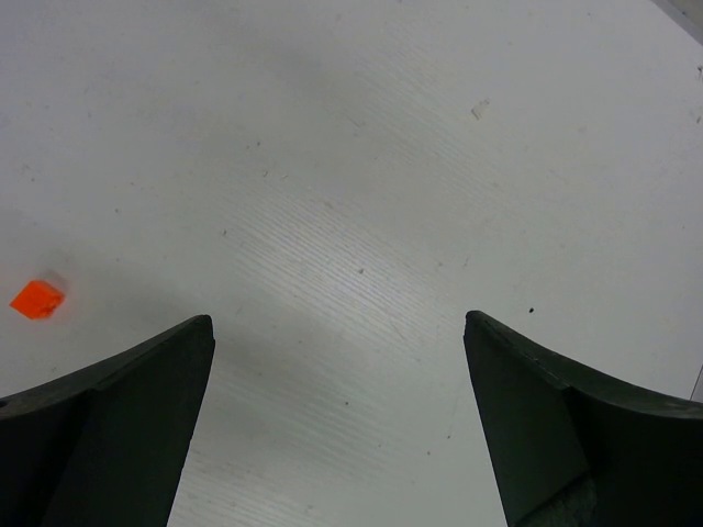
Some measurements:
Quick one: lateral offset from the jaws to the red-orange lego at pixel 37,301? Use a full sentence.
Taken left-right from the claw, the red-orange lego at pixel 37,301 is located 16 cm to the left.

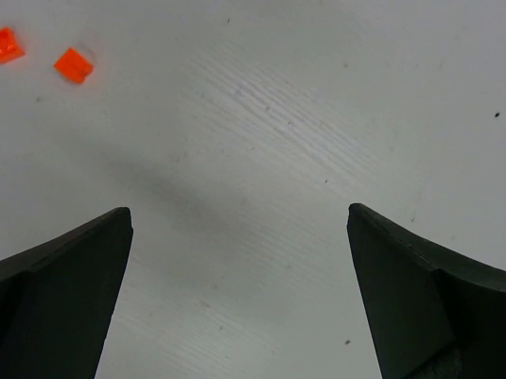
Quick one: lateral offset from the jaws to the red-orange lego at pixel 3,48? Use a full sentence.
Taken left-right from the claw, the red-orange lego at pixel 3,48 is located 14 cm to the left.

